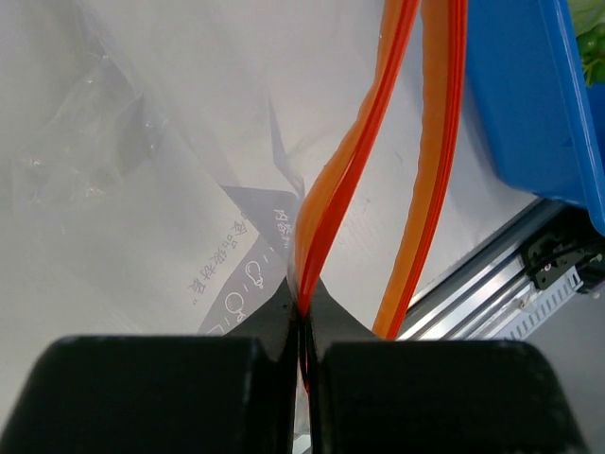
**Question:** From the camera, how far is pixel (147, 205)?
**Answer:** 30 centimeters.

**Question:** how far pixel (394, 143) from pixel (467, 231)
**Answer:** 14 centimeters.

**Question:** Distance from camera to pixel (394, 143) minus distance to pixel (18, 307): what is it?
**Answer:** 9 centimeters.

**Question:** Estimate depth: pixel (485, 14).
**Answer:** 32 centimeters.

